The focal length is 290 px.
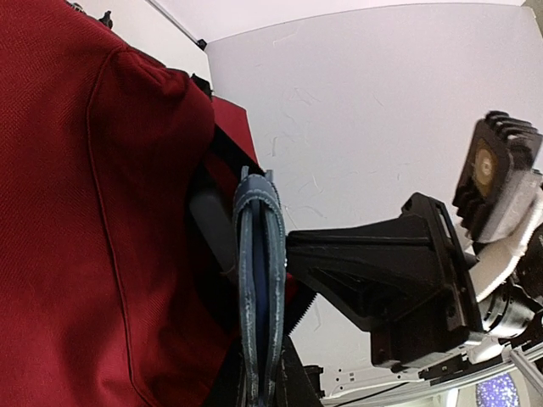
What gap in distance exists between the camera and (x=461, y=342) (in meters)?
0.101

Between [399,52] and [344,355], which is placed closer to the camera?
[399,52]

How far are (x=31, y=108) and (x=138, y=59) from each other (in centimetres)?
5.4

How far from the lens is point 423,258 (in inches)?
4.97

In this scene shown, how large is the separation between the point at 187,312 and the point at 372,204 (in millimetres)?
556

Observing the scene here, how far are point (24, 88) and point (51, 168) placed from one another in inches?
1.36

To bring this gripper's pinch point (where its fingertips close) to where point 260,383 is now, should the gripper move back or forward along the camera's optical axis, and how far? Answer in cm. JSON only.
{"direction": "back", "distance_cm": 2.1}

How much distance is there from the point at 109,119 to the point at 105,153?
1.6 cm

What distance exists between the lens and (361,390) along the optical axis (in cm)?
41.3

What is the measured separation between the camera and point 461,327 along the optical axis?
4.10 inches

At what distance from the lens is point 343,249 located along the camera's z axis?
0.135 metres

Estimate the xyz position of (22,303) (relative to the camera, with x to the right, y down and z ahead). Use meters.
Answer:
(-0.092, 0.040, 0.078)

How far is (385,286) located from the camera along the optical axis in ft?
0.458

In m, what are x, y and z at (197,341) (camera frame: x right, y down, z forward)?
(-0.040, 0.086, 0.156)

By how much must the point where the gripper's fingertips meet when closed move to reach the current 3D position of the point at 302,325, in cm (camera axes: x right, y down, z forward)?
(9.8, 27.5, 59.9)

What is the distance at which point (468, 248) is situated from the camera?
141 mm

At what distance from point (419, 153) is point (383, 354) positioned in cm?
57.6

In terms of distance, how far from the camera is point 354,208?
63.7cm

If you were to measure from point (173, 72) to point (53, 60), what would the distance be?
2.25 inches

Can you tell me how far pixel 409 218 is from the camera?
0.147 m

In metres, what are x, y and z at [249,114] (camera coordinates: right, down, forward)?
(-0.036, -0.198, 0.660)

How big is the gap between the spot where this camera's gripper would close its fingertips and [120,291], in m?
0.074

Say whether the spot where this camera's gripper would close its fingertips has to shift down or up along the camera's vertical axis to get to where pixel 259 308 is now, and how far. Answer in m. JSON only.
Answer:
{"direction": "up", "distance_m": 0.021}

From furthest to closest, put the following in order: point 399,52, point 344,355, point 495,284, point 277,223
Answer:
1. point 344,355
2. point 399,52
3. point 495,284
4. point 277,223

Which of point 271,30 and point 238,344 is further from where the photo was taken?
point 271,30

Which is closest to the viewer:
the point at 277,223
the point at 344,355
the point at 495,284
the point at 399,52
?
the point at 277,223

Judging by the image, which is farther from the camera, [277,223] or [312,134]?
[312,134]
